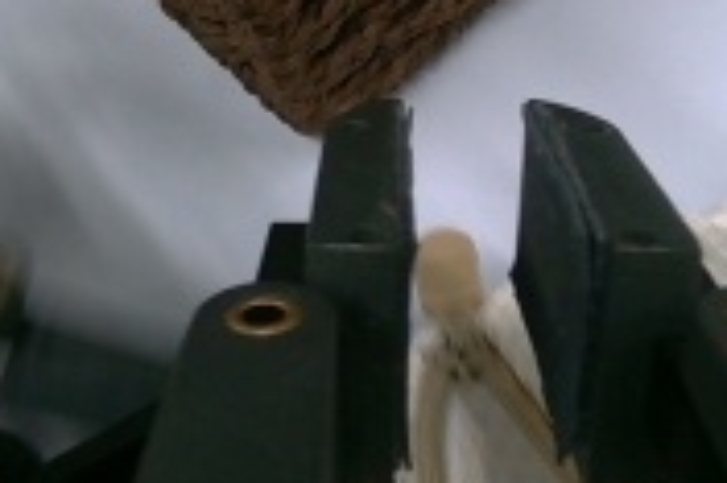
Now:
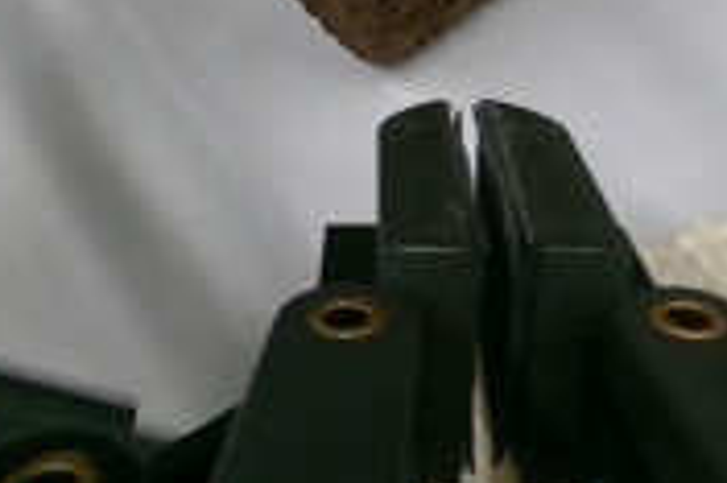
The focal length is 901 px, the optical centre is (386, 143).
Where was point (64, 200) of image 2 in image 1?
hidden
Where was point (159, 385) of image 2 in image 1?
out of view
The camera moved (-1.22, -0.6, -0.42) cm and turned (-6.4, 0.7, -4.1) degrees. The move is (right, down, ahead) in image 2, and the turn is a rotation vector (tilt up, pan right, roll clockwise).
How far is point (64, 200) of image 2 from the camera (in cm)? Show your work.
Same point in image 1: hidden, so can't triangulate
Depth by eye: about 17.6 cm
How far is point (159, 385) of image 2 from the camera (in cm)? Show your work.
Same point in image 1: out of view, so can't triangulate
Depth by eye: about 15.9 cm
